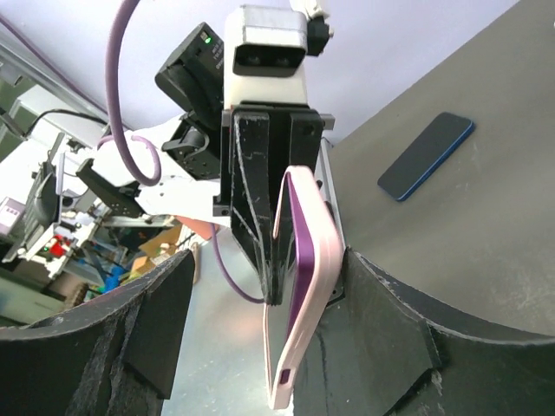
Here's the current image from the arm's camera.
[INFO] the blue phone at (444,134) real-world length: 0.146 meters
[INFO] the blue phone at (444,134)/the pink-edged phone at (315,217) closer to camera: the pink-edged phone
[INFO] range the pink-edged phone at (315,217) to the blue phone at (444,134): 0.421 meters
